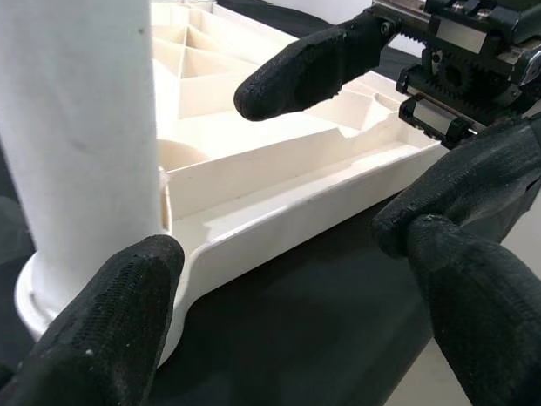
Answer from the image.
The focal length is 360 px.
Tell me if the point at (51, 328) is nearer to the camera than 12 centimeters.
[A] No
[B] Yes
B
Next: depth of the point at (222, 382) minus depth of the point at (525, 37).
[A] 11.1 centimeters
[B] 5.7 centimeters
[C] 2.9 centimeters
C
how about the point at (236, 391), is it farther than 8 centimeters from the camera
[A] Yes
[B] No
A
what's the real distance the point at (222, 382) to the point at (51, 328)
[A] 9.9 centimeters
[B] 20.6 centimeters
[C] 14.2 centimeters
A
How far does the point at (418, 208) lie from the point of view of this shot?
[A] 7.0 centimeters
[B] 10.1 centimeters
B
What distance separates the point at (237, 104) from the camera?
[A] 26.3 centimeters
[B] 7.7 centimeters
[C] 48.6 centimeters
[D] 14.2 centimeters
D
